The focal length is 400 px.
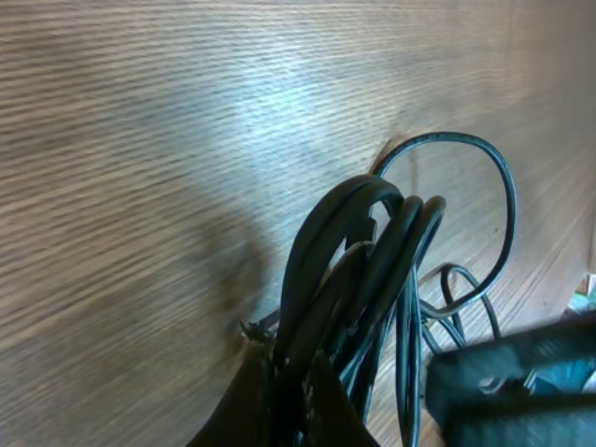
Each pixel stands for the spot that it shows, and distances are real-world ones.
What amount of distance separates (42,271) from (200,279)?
5.7 centimetres

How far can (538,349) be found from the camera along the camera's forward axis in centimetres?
10.8

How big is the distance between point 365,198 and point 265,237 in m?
0.079

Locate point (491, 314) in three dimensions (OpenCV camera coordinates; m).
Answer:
(0.195, 0.092, 0.410)

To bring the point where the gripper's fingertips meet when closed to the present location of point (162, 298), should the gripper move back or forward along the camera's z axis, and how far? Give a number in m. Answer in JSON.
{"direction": "forward", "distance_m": 0.057}

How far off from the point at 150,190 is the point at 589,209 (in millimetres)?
790

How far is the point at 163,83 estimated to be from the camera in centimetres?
13.9

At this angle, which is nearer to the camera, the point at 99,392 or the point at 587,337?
the point at 587,337

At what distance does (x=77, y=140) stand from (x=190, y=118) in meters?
0.041

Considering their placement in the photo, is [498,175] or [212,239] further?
[498,175]

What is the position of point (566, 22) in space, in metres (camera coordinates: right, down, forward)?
(0.293, -0.219, 0.442)

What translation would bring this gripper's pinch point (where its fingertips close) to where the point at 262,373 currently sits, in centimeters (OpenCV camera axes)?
(-0.4, -0.5, -1.7)

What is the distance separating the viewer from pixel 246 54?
16.1cm

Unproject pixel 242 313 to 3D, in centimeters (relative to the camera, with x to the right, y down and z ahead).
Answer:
(-2.5, 4.1, 18.2)

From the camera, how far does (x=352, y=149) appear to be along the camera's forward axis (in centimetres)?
21.8

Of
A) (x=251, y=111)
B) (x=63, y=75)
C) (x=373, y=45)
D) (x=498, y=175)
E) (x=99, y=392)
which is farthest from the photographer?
(x=498, y=175)

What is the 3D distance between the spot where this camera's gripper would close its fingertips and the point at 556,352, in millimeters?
73

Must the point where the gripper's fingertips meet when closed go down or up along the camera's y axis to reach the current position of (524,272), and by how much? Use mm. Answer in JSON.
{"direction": "down", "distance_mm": 25}

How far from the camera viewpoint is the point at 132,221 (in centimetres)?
13.9

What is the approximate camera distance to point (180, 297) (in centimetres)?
15.7

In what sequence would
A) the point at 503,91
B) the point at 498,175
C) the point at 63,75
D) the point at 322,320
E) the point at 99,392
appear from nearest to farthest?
1. the point at 322,320
2. the point at 63,75
3. the point at 99,392
4. the point at 503,91
5. the point at 498,175

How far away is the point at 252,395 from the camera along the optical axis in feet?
0.225

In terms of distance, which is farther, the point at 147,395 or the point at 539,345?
the point at 147,395

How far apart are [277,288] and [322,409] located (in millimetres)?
131

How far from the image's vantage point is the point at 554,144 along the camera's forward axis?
485mm

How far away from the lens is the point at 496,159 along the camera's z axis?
0.353 metres

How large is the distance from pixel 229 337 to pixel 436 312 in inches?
7.53
